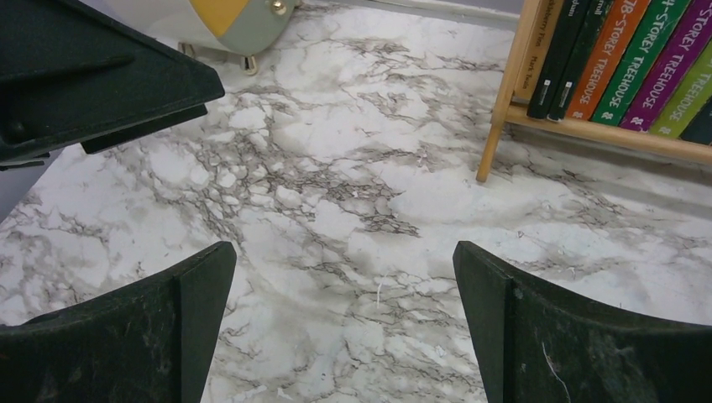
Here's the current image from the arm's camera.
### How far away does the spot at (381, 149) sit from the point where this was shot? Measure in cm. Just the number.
45

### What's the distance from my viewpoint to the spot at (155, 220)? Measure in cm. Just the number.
47

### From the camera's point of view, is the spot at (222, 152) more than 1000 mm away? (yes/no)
No

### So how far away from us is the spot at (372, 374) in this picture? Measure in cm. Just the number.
35

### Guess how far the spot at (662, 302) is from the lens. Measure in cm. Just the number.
33

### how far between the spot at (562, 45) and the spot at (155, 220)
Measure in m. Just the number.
0.48

